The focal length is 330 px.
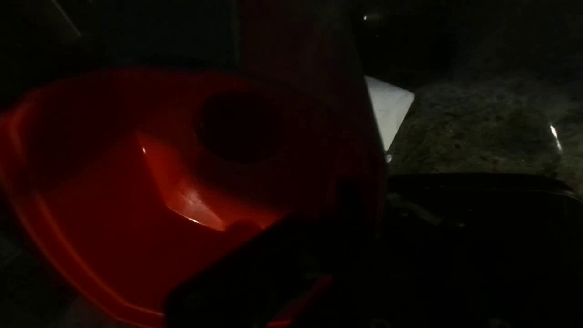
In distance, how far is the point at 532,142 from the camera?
364 millimetres

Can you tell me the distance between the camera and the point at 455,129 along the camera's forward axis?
0.388 m

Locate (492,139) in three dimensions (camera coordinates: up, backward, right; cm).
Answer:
(2.9, -37.9, 22.5)

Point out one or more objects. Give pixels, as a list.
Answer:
- jar [105,222]

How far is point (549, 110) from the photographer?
0.337 meters

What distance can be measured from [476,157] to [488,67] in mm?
115

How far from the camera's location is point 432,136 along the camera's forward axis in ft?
1.331

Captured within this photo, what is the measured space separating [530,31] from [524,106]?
7.8cm

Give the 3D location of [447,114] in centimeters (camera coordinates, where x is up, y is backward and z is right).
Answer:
(5.8, -38.0, 17.5)

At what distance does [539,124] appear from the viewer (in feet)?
1.145

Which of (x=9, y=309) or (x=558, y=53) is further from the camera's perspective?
(x=9, y=309)

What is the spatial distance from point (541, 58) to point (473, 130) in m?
0.096

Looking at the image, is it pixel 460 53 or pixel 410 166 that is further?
pixel 410 166

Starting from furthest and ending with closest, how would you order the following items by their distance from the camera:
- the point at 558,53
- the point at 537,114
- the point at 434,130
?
1. the point at 434,130
2. the point at 537,114
3. the point at 558,53

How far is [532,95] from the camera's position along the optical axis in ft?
1.094

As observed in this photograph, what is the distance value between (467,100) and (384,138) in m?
0.108

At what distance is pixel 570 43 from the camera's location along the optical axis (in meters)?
0.294

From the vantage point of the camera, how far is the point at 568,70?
0.308m
